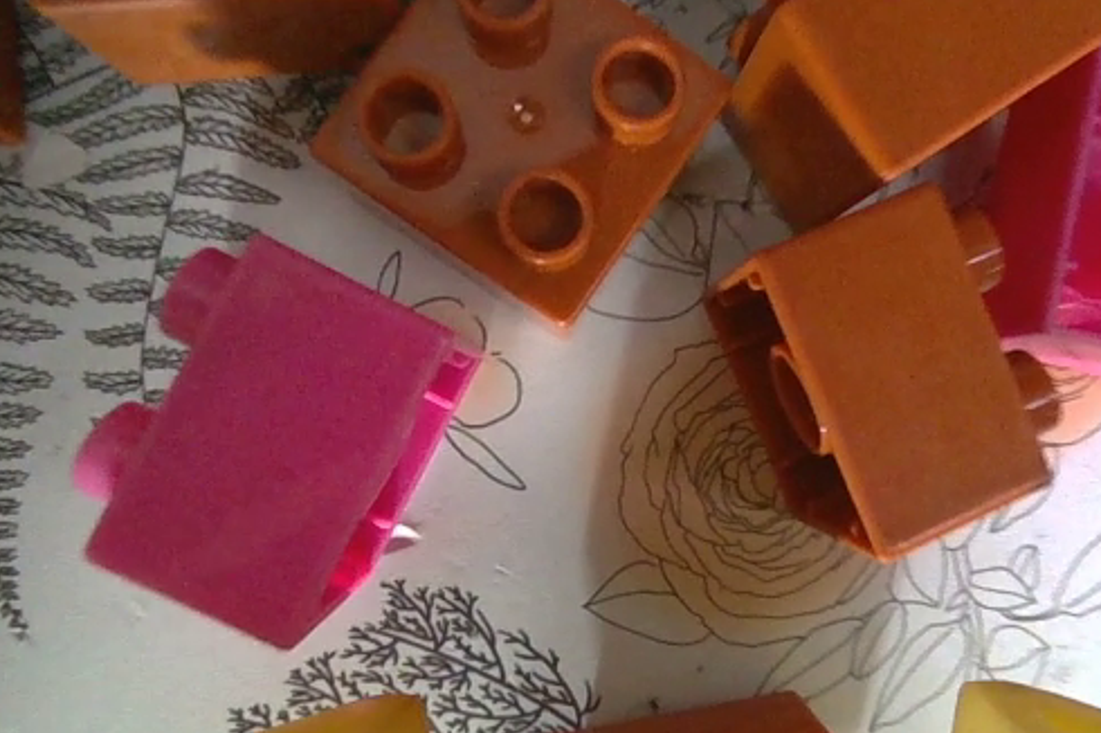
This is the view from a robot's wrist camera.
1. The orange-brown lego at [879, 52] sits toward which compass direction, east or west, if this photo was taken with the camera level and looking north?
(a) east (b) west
a
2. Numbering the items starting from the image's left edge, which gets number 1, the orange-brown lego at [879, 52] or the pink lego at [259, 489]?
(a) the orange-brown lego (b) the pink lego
b
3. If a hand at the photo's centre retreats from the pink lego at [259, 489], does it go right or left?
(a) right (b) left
a
